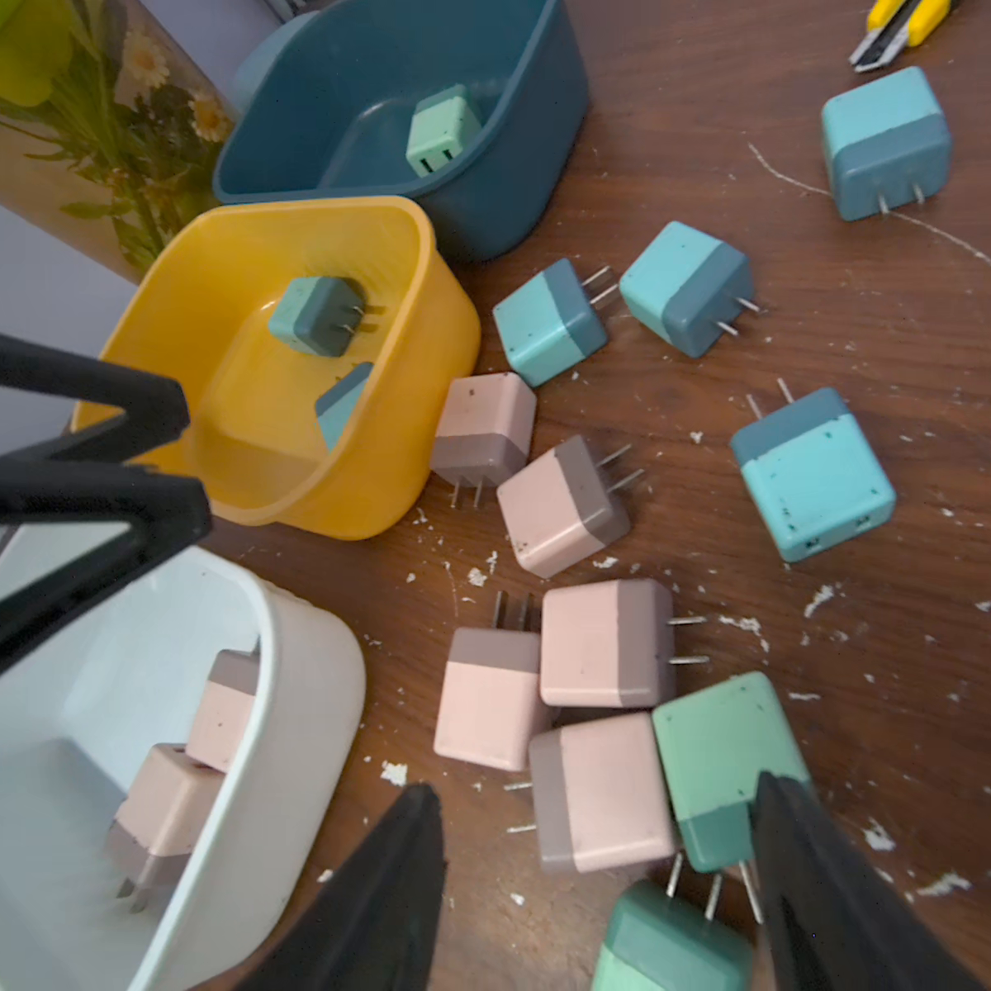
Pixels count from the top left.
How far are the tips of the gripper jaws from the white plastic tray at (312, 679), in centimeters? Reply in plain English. The straight-line distance between the gripper tips and the white plastic tray at (312, 679) is 17.6 cm.
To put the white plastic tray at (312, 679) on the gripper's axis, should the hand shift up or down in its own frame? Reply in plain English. In the gripper's frame, the vertical direction toward the white plastic tray at (312, 679) is down.
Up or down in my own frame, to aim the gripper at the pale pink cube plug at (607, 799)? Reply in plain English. In the gripper's own frame, pointing straight at the pale pink cube plug at (607, 799) requires the gripper to move down.
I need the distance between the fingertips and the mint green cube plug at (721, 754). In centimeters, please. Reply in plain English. The straight-line distance between the gripper tips and the mint green cube plug at (721, 754) is 9.7 cm.
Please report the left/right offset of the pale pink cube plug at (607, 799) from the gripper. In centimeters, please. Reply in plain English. In the left-right direction, the pale pink cube plug at (607, 799) is displaced from the claw by 0.8 cm to the right.
